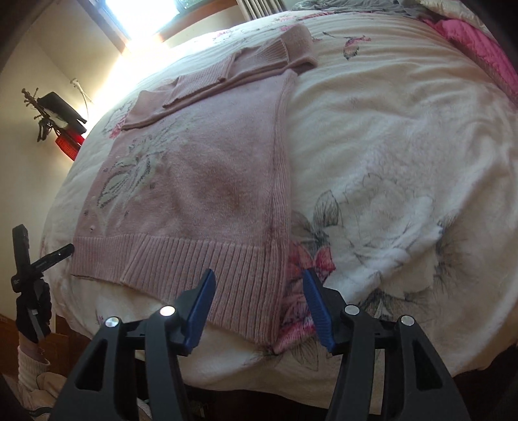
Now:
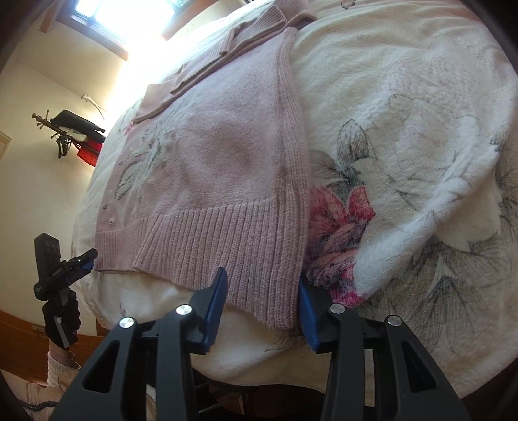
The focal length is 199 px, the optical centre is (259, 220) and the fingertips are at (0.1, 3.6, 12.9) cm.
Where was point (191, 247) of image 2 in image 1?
[181, 273]
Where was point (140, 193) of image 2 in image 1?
[125, 208]
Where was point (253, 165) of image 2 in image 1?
[243, 212]
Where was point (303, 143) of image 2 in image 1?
[288, 207]
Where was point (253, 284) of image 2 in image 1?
[240, 310]
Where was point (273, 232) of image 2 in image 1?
[260, 275]
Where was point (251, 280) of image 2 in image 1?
[238, 307]
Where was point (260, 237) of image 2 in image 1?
[248, 276]
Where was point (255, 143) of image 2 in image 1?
[246, 193]
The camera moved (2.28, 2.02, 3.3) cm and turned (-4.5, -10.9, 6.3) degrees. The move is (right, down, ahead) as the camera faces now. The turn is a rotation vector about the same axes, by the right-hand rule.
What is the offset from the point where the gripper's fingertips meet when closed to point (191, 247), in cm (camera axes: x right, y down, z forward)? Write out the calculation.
Same point in image 1: (181, 273)
Lens distortion: too large to triangulate
Depth ≈ 16.4 cm
Right of the camera ≈ -5.8 cm
Down from the camera ≈ 2.4 cm
Offset = (right, down, depth) - fingertips = (-5.8, 2.4, 16.4) - (0.1, 3.6, 12.9) = (-5.9, -1.2, 3.5) cm
Between the fingers? no
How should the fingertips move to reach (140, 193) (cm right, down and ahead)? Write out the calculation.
Same point in image 1: (125, 208)
Lens distortion: too large to triangulate
Depth ≈ 27.1 cm
Right of the camera ≈ -18.7 cm
Down from the camera ≈ -4.3 cm
Offset = (right, down, depth) - fingertips = (-18.7, -4.3, 27.1) - (0.1, 3.6, 12.9) = (-18.8, -7.9, 14.2) cm
Between the fingers? no
